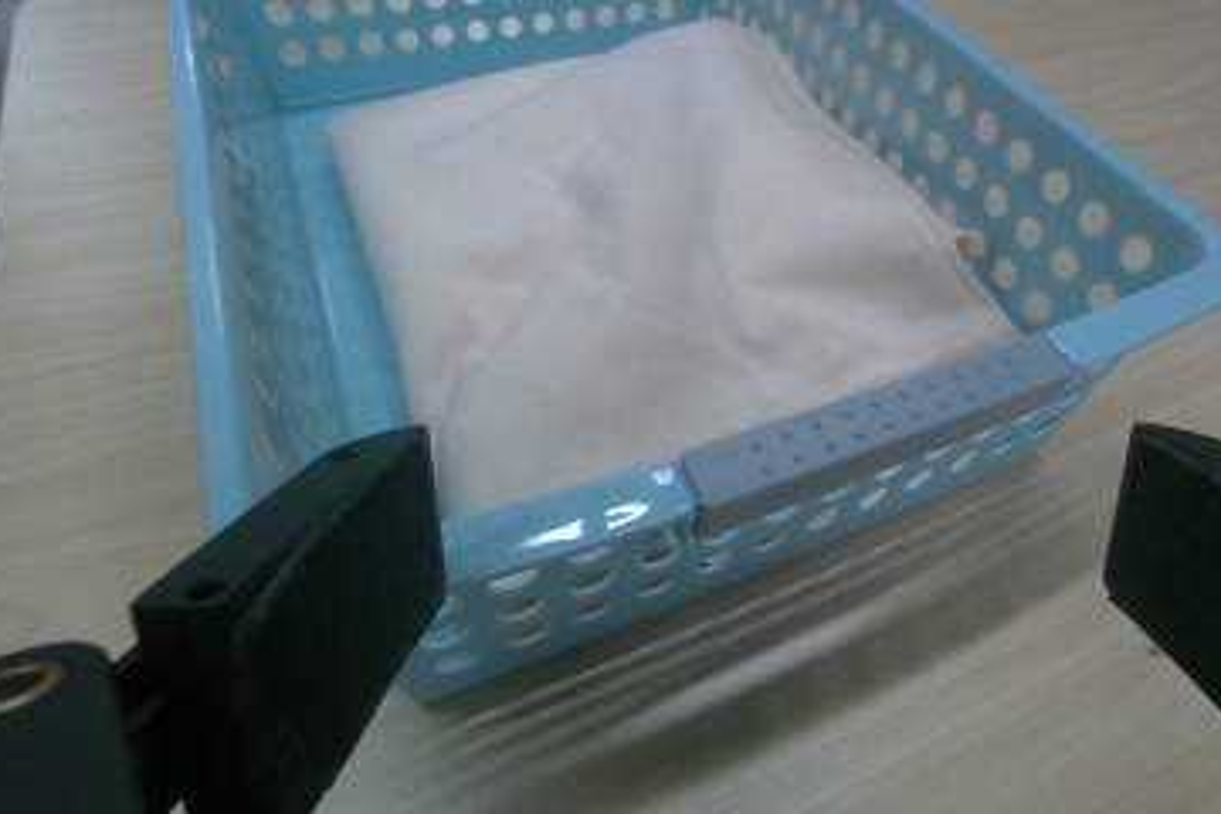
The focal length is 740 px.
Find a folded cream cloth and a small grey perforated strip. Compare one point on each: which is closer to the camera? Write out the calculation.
Folded cream cloth: at (659, 276), depth ≈ 20.8 cm
Small grey perforated strip: at (880, 422), depth ≈ 12.7 cm
Comparison: 12.7 < 20.8
Answer: small grey perforated strip
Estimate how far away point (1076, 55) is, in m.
0.41
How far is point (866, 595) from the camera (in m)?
0.20
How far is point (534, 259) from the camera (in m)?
0.23
